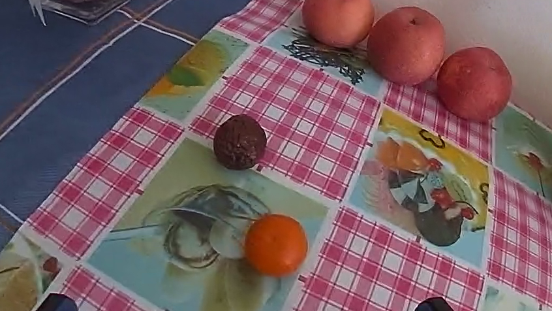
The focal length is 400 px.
the tangerine near [276, 242] est. width (cm) ... 3.6
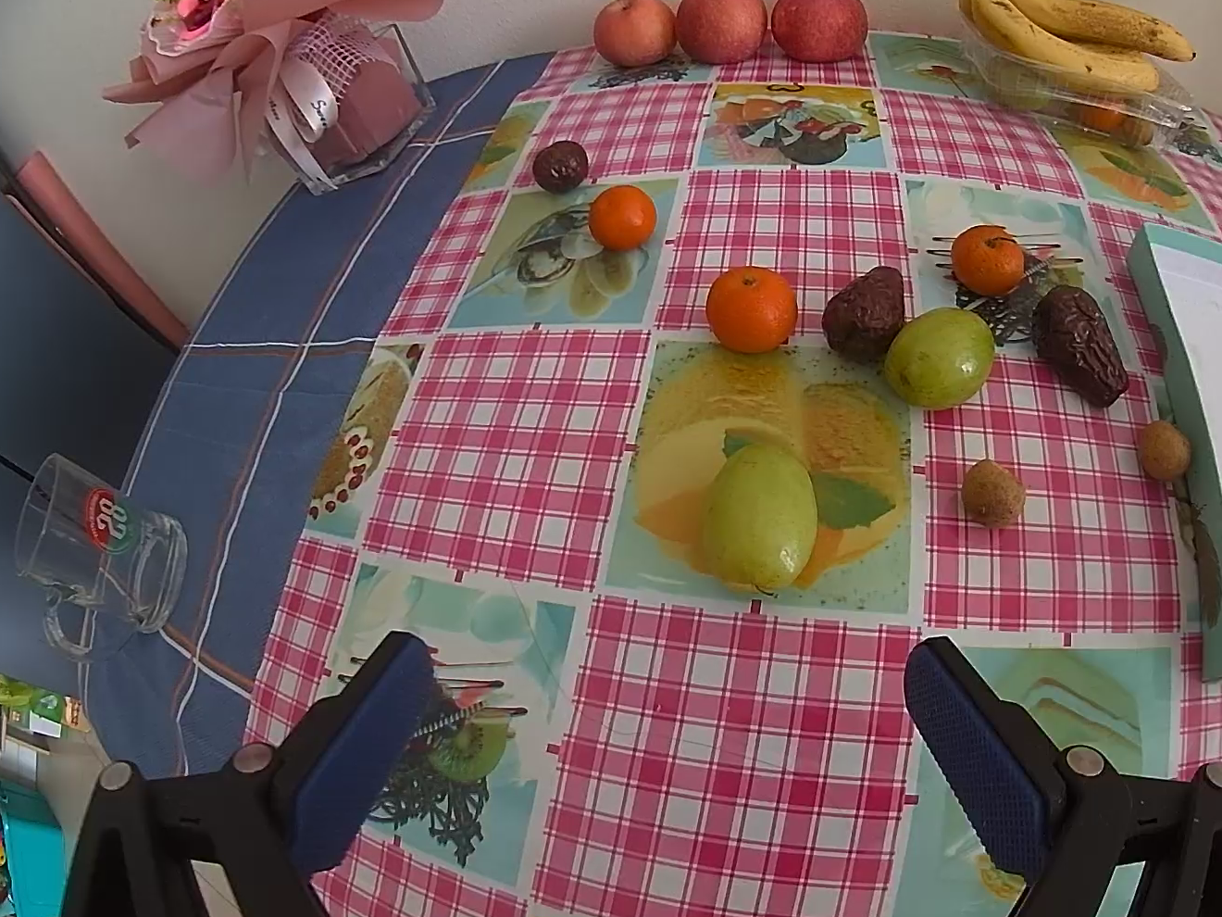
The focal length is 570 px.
the green fruit near [758, 530] est. width (cm) ... 3.8
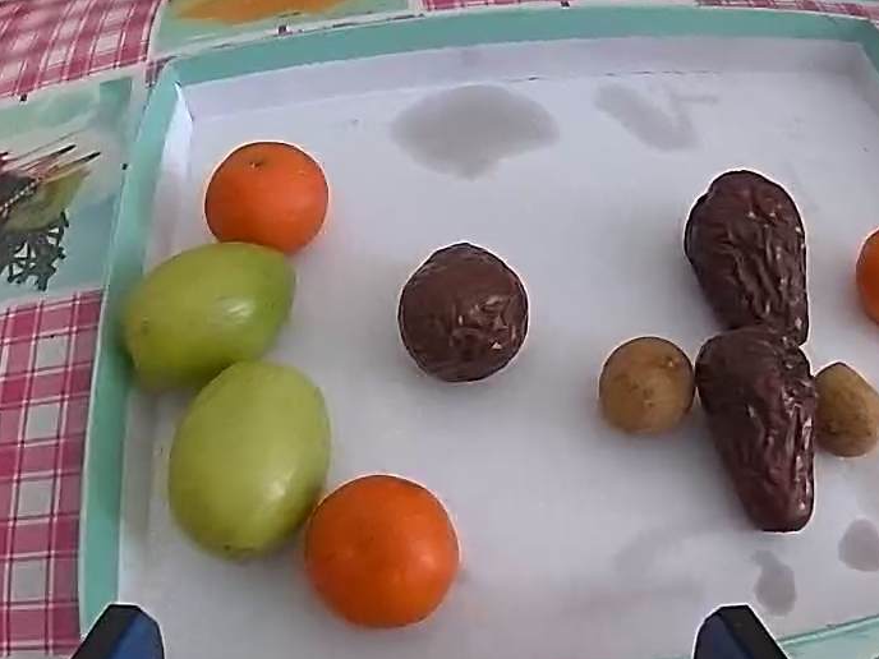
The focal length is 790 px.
the green apple near [252, 436] est. width (cm) ... 3.8
